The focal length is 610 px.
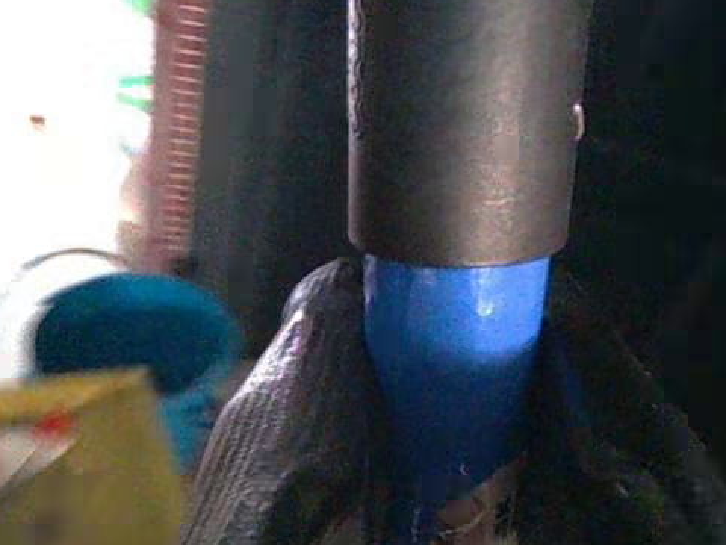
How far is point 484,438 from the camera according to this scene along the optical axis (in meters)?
0.073

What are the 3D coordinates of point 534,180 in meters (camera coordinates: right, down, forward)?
(0.018, -0.009, 0.063)

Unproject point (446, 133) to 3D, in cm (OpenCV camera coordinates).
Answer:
(0.8, -1.4, 6.0)

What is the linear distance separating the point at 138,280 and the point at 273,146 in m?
0.274

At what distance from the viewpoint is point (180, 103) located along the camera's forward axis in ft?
2.840

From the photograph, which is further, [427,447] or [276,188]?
[276,188]

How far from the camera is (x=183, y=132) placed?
889 millimetres

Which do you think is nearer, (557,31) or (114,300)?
(557,31)

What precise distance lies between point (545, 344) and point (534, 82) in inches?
1.22

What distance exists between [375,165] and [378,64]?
0.010 metres

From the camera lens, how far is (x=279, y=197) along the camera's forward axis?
94.2cm

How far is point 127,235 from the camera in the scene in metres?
1.277

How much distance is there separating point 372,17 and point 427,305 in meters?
0.030

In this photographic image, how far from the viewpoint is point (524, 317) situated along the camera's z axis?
0.069 meters

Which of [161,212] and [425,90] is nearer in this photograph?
[425,90]

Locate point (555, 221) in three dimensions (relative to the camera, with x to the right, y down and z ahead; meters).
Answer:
(0.021, -0.006, 0.066)

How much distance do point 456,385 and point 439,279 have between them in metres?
0.013

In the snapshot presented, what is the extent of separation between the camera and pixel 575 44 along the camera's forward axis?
0.204 ft

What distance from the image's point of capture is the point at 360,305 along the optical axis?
0.076 m

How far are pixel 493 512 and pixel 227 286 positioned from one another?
1.006 m

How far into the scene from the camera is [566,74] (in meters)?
0.062
